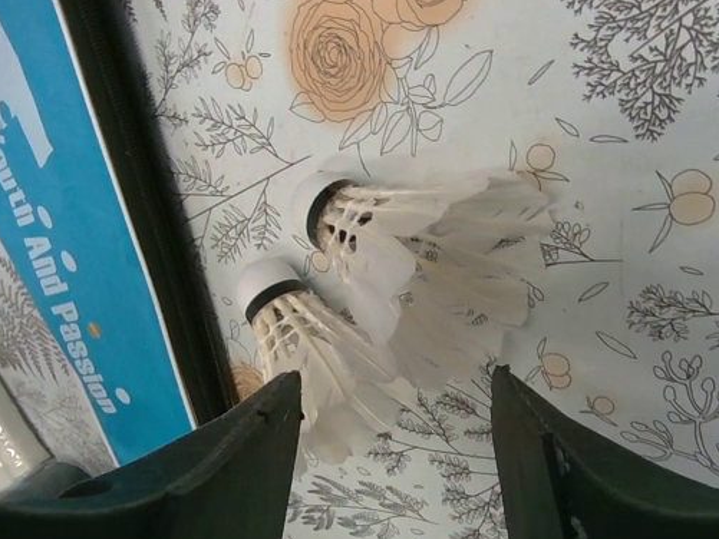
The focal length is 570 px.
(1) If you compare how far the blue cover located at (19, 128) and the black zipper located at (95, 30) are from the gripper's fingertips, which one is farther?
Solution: the blue cover
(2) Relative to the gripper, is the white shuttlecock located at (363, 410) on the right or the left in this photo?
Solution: left
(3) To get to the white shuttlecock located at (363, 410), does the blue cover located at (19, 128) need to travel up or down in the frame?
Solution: down
